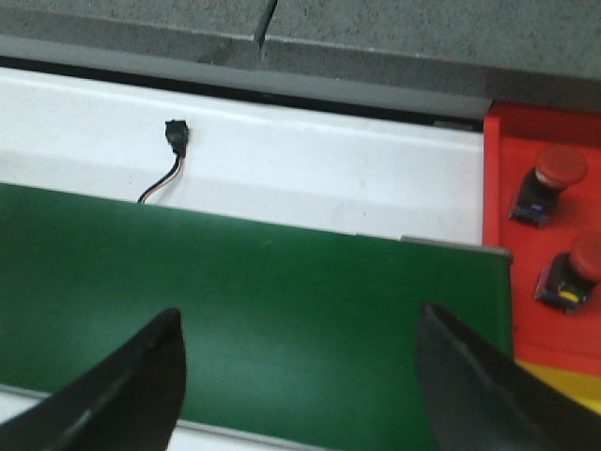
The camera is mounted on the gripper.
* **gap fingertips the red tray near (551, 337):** 13 inches
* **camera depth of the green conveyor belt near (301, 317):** 12 inches
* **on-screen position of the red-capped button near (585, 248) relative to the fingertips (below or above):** Above
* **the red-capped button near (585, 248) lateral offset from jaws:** Right: 8 inches
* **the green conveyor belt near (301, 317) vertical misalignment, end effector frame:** Down: 4 inches
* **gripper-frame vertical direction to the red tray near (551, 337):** Down
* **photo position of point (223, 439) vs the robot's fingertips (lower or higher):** Lower
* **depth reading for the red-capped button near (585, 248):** 13 inches
